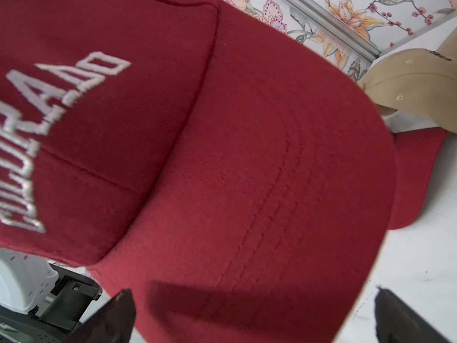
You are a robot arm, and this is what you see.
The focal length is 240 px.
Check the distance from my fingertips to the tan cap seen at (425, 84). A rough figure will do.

14 inches

